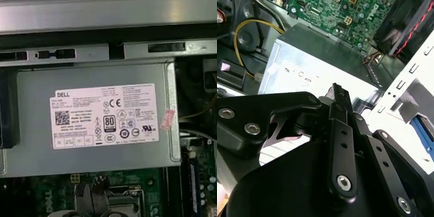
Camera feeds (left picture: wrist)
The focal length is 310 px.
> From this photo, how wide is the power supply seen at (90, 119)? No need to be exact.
8 centimetres
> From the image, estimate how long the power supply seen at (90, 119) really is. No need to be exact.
11 centimetres
